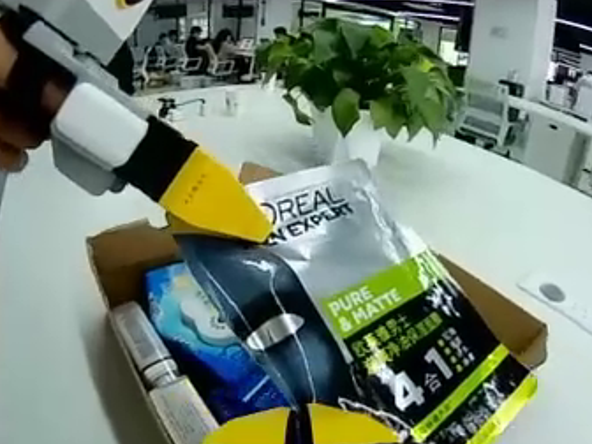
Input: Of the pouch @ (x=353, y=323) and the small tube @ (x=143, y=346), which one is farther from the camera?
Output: the small tube
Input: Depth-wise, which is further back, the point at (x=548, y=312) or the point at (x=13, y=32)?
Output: the point at (x=548, y=312)
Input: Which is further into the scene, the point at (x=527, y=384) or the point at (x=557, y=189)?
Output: Farther: the point at (x=557, y=189)
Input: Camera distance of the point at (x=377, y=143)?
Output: 28 inches.
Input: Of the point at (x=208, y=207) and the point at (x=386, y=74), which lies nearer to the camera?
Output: The point at (x=208, y=207).
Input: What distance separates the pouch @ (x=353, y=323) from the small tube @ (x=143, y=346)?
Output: Estimated: 8 inches.
